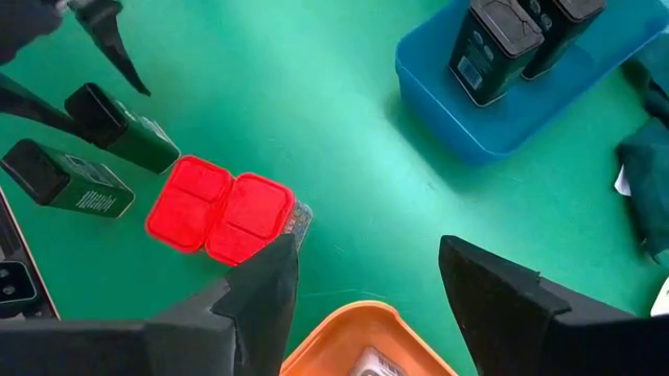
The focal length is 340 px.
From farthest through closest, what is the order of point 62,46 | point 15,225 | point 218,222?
point 62,46 > point 15,225 > point 218,222

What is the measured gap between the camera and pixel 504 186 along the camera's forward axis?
12.05 inches

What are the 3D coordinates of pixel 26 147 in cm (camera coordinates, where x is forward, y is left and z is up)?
(26.9, 25.1, 3.3)

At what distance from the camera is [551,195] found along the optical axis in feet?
0.984

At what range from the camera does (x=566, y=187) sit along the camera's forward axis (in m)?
0.300

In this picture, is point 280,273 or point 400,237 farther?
point 400,237

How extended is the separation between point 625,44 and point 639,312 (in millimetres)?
227

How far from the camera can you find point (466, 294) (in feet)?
0.284

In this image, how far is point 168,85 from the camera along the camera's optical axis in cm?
36.8

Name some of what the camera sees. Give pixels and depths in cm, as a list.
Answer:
- orange tray (365, 339): 28.4 cm

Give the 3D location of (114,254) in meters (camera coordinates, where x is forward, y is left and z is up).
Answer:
(0.330, 0.221, -0.064)

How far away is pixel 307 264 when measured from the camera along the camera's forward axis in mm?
309

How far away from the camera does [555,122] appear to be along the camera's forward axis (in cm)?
31.4

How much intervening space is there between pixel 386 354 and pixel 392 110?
222 mm

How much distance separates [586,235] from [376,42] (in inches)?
10.57

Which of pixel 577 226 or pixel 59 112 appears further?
pixel 577 226

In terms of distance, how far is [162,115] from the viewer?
36.0 cm

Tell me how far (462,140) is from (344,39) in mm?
175
